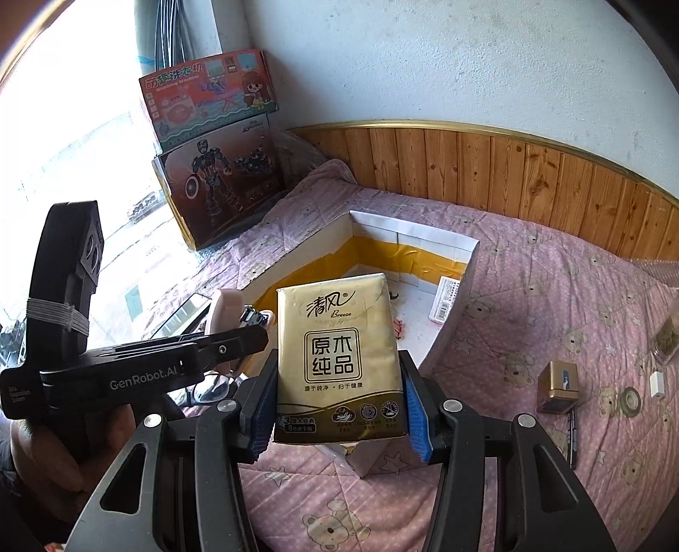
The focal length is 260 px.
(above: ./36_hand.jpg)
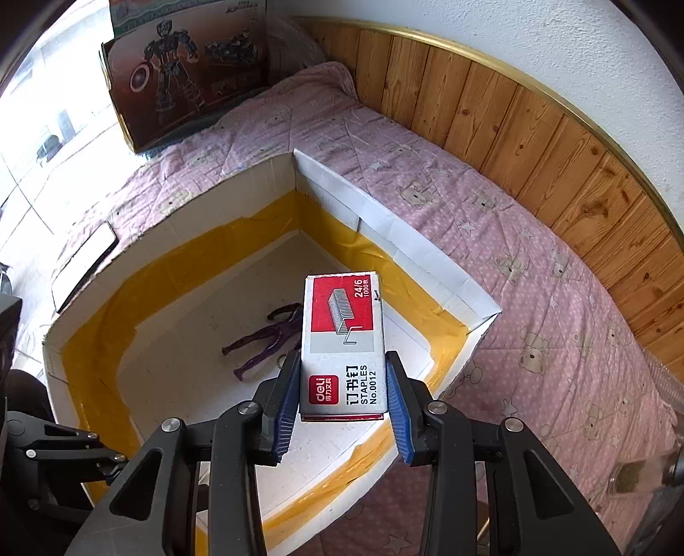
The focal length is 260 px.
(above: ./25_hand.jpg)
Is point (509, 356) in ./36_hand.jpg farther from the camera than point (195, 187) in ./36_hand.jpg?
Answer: No
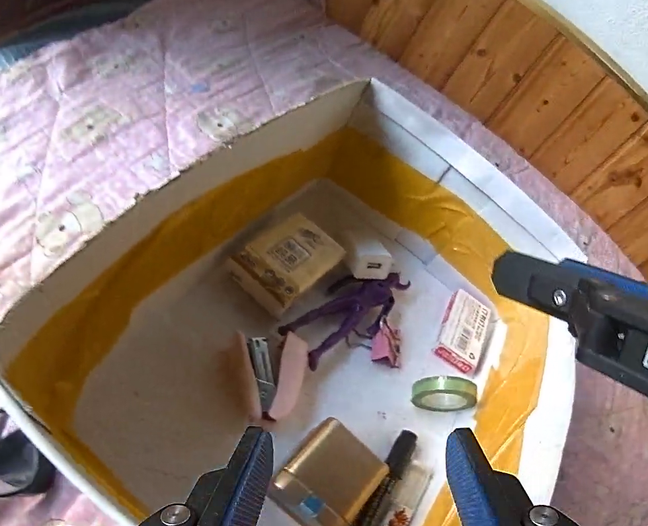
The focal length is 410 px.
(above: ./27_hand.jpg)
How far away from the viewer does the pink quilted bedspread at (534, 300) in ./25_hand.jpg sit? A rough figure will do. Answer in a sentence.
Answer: The camera's distance to the pink quilted bedspread at (534, 300) in ./25_hand.jpg comes out to 0.30 m.
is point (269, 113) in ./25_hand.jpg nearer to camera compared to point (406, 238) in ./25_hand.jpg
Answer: No
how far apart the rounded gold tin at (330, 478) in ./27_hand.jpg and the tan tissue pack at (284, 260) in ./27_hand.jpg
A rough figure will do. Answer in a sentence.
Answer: distance from the rounded gold tin at (330, 478) in ./27_hand.jpg to the tan tissue pack at (284, 260) in ./27_hand.jpg is roughly 0.15 m
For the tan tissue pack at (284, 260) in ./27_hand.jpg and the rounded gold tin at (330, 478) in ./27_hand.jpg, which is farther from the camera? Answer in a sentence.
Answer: Comparing how far the tan tissue pack at (284, 260) in ./27_hand.jpg and the rounded gold tin at (330, 478) in ./27_hand.jpg are from the camera, the farther is the tan tissue pack.
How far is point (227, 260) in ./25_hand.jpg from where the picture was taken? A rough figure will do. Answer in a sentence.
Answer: Looking through the camera, point (227, 260) in ./25_hand.jpg is about 0.26 m away.
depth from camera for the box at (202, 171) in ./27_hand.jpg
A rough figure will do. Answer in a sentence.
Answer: Relative to the camera, the box at (202, 171) in ./27_hand.jpg sits at a depth of 0.19 m.
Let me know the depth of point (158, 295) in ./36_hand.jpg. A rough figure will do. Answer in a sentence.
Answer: Point (158, 295) in ./36_hand.jpg appears at a camera distance of 0.59 m.
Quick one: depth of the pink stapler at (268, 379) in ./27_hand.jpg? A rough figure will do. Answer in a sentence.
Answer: The pink stapler at (268, 379) in ./27_hand.jpg is at a depth of 0.24 m.
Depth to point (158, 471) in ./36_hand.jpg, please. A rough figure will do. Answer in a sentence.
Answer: The camera sees point (158, 471) in ./36_hand.jpg at a depth of 0.04 m.
